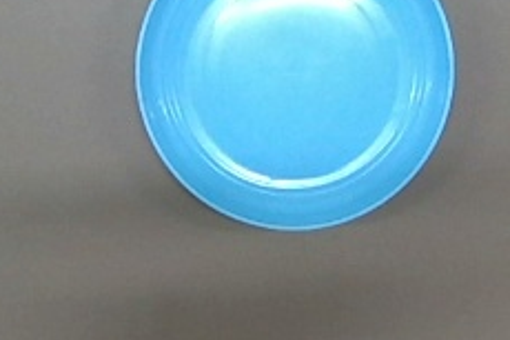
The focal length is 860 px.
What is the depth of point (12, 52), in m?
0.544
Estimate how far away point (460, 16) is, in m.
0.555
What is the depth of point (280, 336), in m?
0.581
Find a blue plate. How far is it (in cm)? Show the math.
Location: (296, 70)
Endpoints: (134, 71), (455, 71)
Size in pixels = 455 - 134 = 321 px
Physical size: about 19.9 cm
Depth = focal length * physical size / size in pixels = 860 * 19.9 / 321 = 53.3 cm
